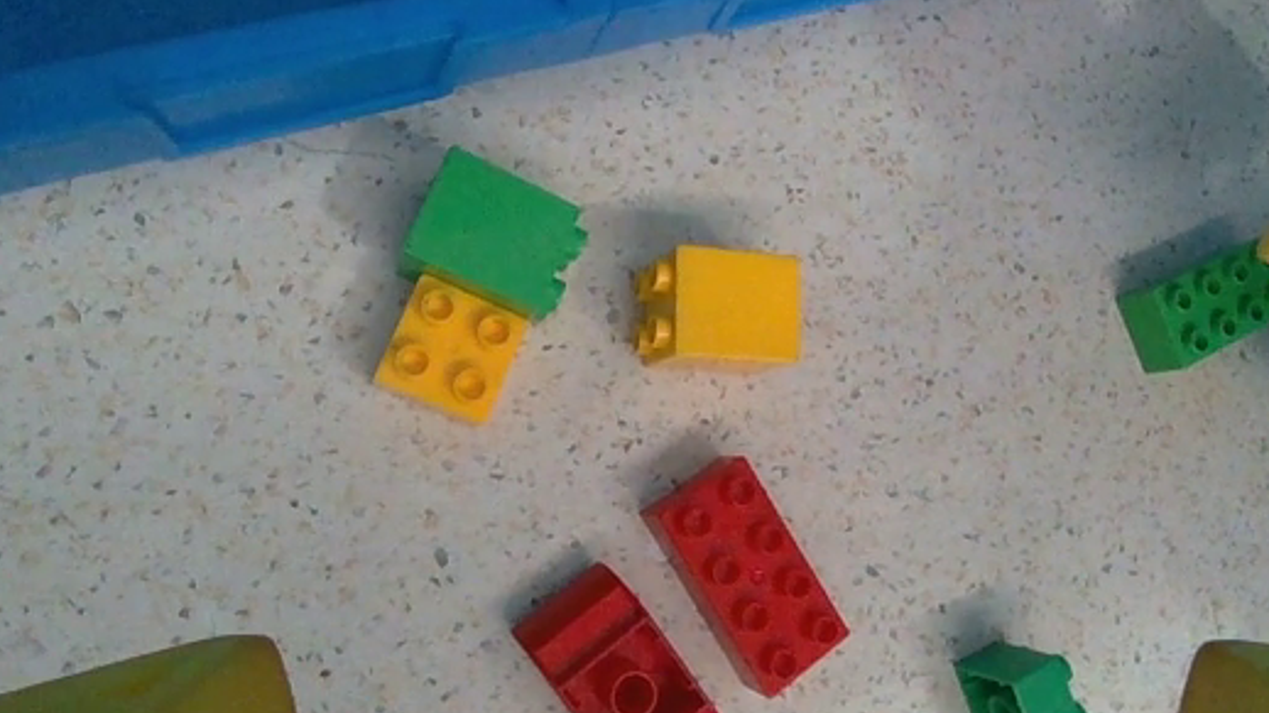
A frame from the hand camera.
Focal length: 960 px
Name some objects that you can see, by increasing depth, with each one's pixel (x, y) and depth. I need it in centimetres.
- green toy brick: [483, 229], 25.0 cm
- yellow toy brick: [451, 349], 25.5 cm
- yellow toy brick: [699, 305], 26.9 cm
- red toy brick: [721, 532], 27.6 cm

